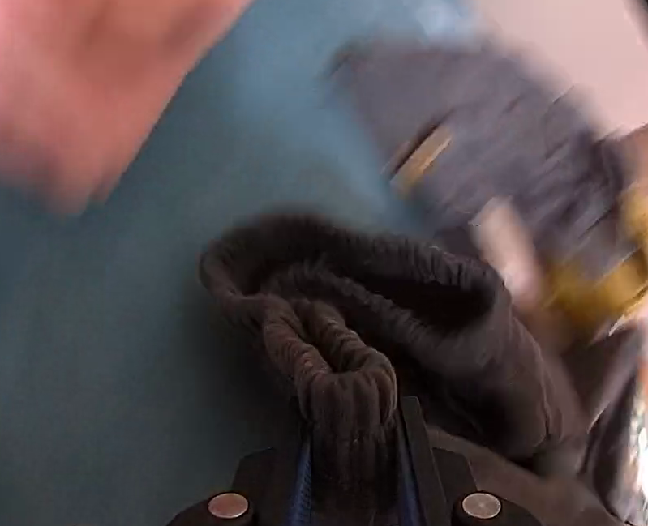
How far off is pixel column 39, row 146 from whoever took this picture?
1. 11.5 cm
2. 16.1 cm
2
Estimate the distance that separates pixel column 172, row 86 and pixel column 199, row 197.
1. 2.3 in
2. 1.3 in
1
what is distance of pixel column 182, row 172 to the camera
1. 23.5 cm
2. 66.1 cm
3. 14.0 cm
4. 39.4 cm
1
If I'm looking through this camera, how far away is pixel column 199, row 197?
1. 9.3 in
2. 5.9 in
1
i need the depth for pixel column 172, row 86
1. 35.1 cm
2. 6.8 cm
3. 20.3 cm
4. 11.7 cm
3
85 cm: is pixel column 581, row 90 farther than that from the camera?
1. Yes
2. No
1
